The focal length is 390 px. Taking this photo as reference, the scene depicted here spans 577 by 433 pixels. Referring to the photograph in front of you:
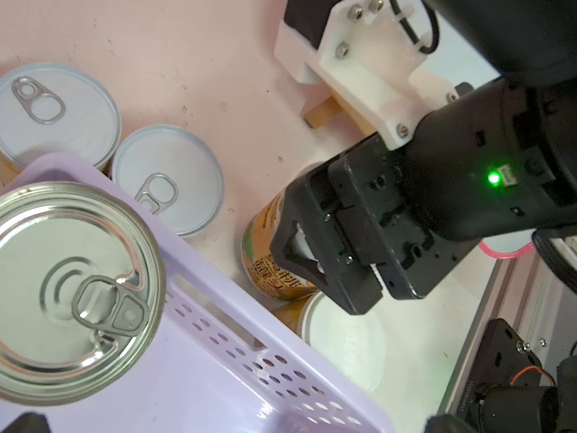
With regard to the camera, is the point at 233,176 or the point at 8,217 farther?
the point at 233,176

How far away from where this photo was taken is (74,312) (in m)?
0.151

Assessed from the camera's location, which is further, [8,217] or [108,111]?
[108,111]

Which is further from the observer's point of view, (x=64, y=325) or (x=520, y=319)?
(x=520, y=319)

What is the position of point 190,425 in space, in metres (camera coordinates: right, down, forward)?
(-0.067, 0.132, 0.259)

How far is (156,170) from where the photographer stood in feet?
0.796

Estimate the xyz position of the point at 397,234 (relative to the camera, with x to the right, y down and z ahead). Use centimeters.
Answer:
(4.6, 0.7, 18.2)

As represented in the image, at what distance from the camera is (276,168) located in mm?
371

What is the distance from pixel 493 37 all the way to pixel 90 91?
222 millimetres

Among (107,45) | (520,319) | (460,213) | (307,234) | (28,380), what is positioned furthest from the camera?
(520,319)

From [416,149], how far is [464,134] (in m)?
0.023

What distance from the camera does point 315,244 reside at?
0.200 meters

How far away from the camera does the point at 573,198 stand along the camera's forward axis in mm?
146

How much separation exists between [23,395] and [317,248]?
138mm

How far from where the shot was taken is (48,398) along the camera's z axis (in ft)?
0.454

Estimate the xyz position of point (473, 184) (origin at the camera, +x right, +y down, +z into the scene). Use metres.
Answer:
(0.070, -0.012, 0.165)

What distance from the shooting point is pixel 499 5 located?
0.109m

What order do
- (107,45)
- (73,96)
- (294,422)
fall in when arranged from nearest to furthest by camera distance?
(73,96) < (294,422) < (107,45)

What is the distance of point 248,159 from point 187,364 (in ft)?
0.572

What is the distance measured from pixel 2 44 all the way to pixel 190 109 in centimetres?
15.4

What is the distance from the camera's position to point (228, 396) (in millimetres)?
279

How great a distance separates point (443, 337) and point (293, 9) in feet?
1.067

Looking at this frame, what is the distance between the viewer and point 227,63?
1.266 ft
